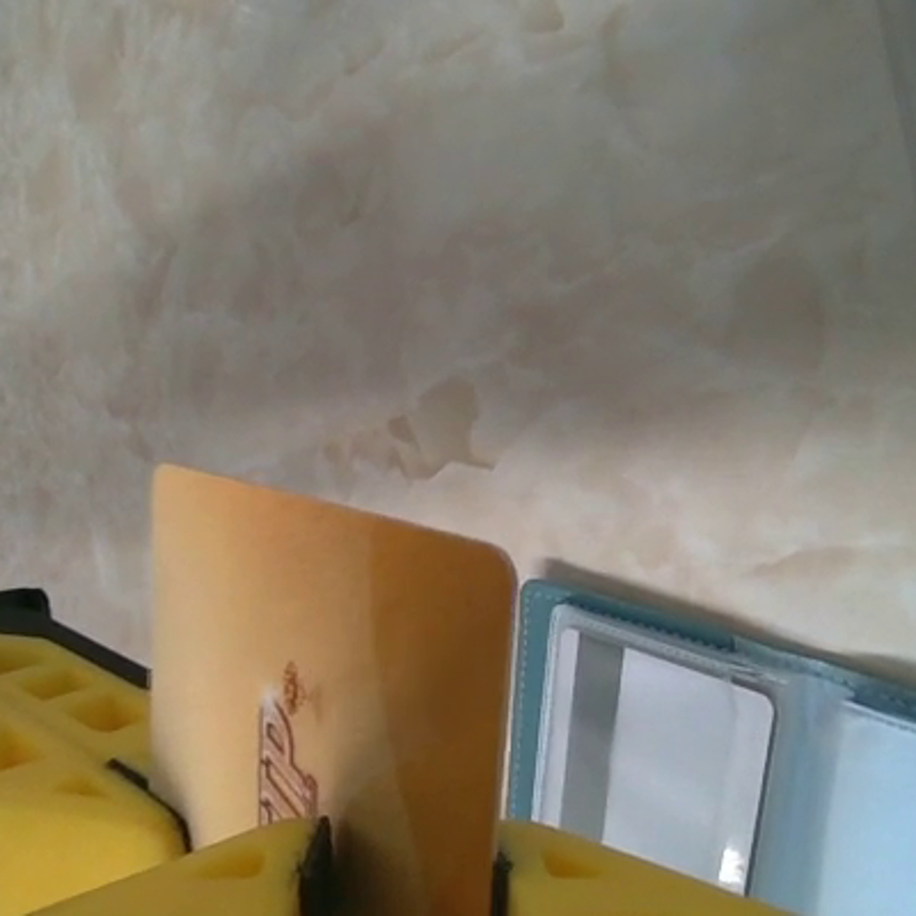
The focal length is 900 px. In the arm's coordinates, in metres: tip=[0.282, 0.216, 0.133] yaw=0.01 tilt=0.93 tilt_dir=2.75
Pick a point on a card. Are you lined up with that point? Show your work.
Card: at (335, 653)
Going straight down, the gripper lands at: (407, 863)
Offset right in the image ≈ -0.001 m
Offset up in the image ≈ 0.023 m
Image right, in the arm's axes = (cos(yaw), sin(yaw)) = (cos(0.01), sin(0.01)) = (1.000, 0.010)
Image up, in the arm's axes = (-sin(yaw), cos(yaw)) = (-0.010, 1.000)
Move = offset right · image right + offset up · image up = -0.001 · (1.000, 0.010) + 0.023 · (-0.010, 1.000) = (-0.001, 0.023) m
Target = tip + move = (0.282, 0.216) + (-0.001, 0.023) = (0.281, 0.239) m
Distance to move = √((-0.001)² + 0.023²) = 0.023 m
Lined up (within 0.02 m)? 0.023 ≥ 0.02, so no
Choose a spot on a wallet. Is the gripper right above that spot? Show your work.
Wallet: at (699, 766)
Going straight down, the gripper lands at: (407, 863)
Offset right in the image ≈ -0.036 m (measured parallel to the ground, though from here the point appears right of the landing spot)
Offset up in the image ≈ -0.032 m (measured parallel to the ground, though from here the point appears above the landing spot)
Image right, in the arm's axes = (cos(yaw), sin(yaw)) = (cos(0.01), sin(0.01)) = (1.000, 0.010)
Image up, in the arm's axes = (-sin(yaw), cos(yaw)) = (-0.010, 1.000)
Move = offset right · image right + offset up · image up = -0.036 · (1.000, 0.010) + (-0.032) · (-0.010, 1.000) = (-0.036, -0.032) m
Target = tip + move = (0.282, 0.216) + (-0.036, -0.032) = (0.246, 0.184) m
Distance to move = √((-0.036)² + (-0.032)²) = 0.048 m
Lined up (within 0.02 m)? 0.048 ≥ 0.02, so no
